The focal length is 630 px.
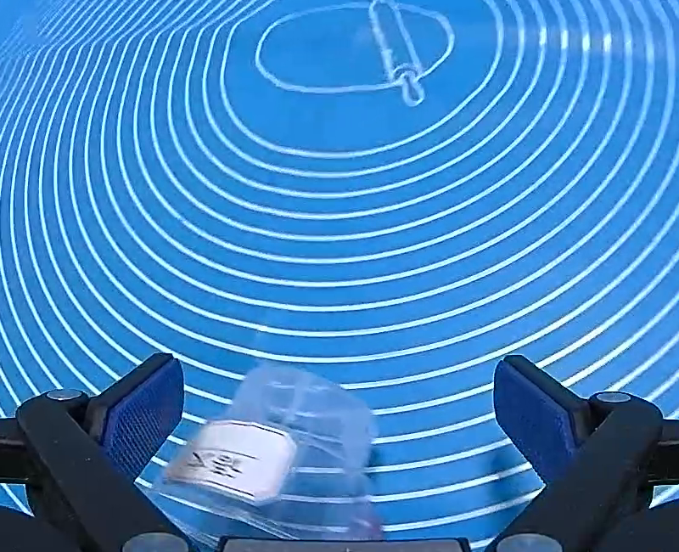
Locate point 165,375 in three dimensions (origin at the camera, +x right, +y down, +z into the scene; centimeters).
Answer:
(-3.6, 2.1, 12.6)

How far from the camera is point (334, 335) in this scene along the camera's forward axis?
219 mm

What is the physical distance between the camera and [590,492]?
70 millimetres

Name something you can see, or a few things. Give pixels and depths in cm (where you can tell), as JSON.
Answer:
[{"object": "small clear plastic bag", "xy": [277, 452]}, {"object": "blue baking mat", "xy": [604, 133], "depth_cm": 22.6}]

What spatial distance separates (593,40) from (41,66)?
314mm

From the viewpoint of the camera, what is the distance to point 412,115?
254mm

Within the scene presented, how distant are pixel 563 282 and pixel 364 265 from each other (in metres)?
0.071

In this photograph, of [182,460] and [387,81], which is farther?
[387,81]

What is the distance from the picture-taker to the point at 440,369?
0.203 metres

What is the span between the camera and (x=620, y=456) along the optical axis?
0.078 meters

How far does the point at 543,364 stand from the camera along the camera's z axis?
194mm

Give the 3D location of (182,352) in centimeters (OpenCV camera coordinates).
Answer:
(-5.8, 2.9, 23.0)

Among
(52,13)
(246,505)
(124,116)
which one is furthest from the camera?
(52,13)

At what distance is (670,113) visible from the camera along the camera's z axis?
222 millimetres

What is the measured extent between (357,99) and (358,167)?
3.6cm

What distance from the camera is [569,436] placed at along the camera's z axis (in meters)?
0.099

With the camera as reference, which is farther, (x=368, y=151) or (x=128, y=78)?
(x=128, y=78)

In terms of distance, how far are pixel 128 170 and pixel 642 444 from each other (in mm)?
257
